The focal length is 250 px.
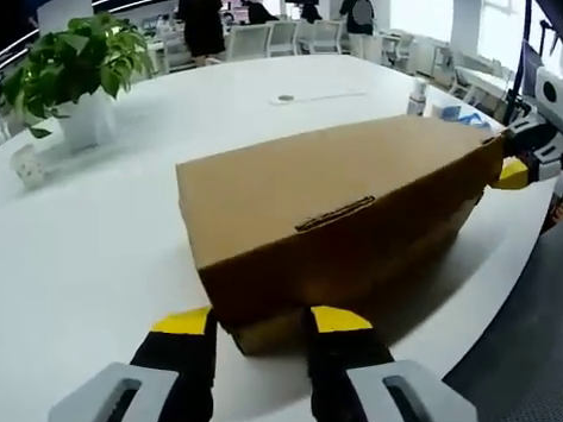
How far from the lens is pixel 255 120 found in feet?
1.577

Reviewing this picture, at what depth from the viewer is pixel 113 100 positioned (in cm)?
68.5

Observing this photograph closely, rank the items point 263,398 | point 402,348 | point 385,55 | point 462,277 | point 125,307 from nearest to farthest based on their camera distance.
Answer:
point 263,398, point 402,348, point 125,307, point 462,277, point 385,55

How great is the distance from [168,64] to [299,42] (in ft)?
5.612

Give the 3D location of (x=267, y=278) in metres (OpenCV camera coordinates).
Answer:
(-0.005, 0.027, 0.096)

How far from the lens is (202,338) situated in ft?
0.274

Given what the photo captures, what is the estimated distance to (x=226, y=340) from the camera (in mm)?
188

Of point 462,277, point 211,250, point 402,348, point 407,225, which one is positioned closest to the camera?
point 211,250

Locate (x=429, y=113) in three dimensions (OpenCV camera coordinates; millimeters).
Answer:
(399, -251, 551)

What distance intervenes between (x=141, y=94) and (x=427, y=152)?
867mm

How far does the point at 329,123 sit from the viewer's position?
1.553 ft

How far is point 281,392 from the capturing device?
0.158 meters

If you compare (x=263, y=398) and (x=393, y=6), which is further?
(x=393, y=6)

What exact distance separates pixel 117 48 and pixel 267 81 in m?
0.452

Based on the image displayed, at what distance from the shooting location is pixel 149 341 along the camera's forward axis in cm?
7.4

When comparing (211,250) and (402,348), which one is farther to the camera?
(402,348)

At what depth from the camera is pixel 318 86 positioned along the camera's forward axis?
65.8cm

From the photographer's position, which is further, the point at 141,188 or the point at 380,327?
the point at 141,188

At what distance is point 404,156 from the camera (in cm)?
14.8

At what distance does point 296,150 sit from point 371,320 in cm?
16.0

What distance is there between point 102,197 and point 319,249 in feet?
1.166

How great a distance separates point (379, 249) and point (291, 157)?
8.1 centimetres

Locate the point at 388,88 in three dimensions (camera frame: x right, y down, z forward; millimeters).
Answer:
(352, -385, 688)
